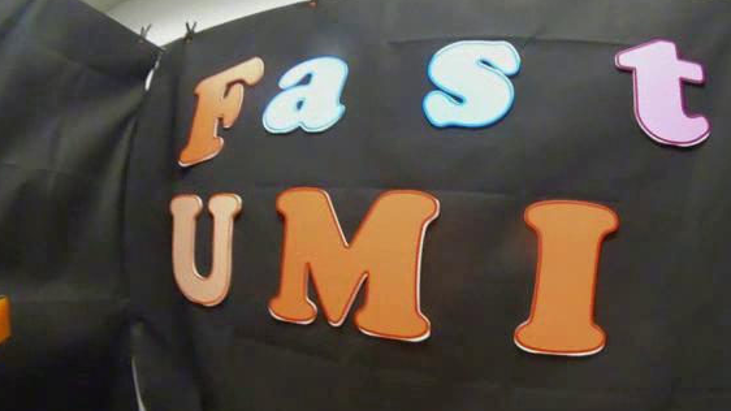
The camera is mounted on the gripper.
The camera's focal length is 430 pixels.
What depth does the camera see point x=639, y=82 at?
0.675 meters
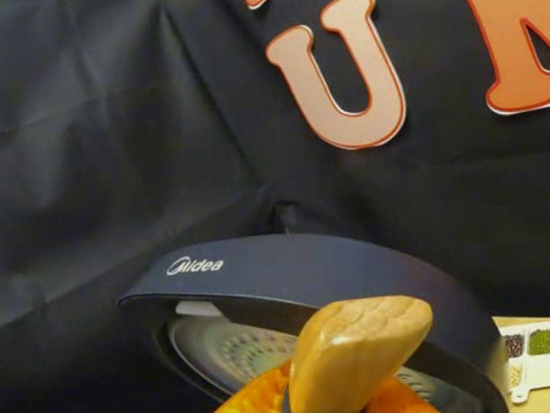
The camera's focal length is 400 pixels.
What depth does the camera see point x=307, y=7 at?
0.643 meters
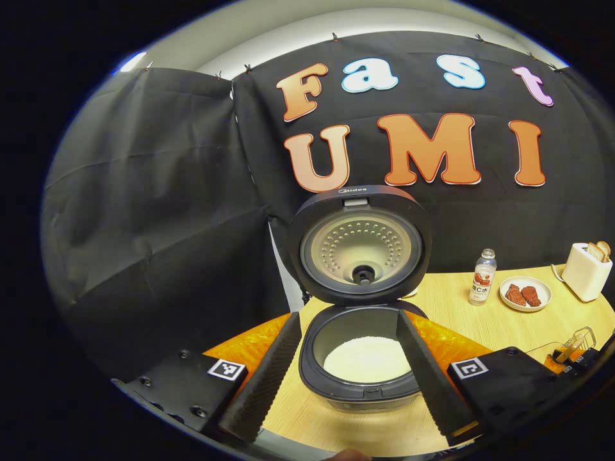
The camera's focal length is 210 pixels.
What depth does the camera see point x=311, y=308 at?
0.667 meters
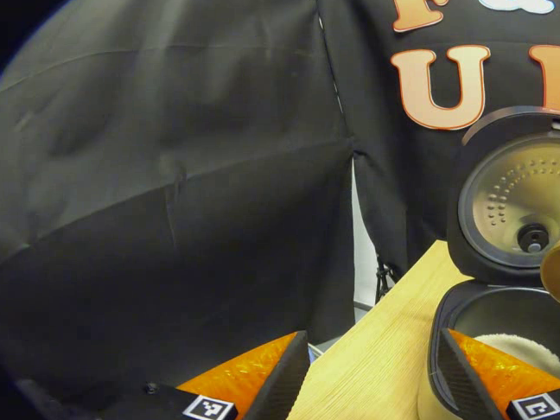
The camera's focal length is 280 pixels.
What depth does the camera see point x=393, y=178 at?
0.996 meters
